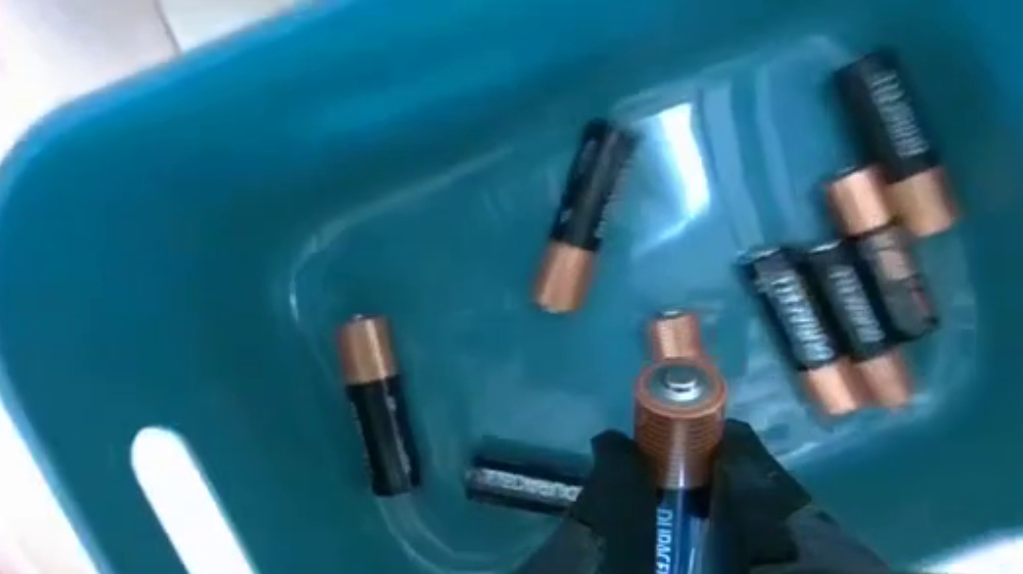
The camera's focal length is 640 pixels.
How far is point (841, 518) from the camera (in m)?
0.165
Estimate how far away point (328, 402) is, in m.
0.175
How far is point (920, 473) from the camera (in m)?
0.168
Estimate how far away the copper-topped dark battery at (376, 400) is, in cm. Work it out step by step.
Actual size ≈ 4.9 cm
Endpoints: (358, 317), (398, 493)
Size in pixels = √((398 - 358)² + (493 - 317)²) = 180 px
Distance from the camera = focal length · actual size / size in pixels = 640 · 4.9 / 180 = 17.4 cm
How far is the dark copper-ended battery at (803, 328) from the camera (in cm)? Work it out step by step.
Actual size ≈ 4.9 cm
Endpoints: (765, 249), (844, 413)
Size in pixels = √((844 - 765)² + (413 - 249)²) = 182 px
Distance from the camera = focal length · actual size / size in pixels = 640 · 4.9 / 182 = 17.2 cm
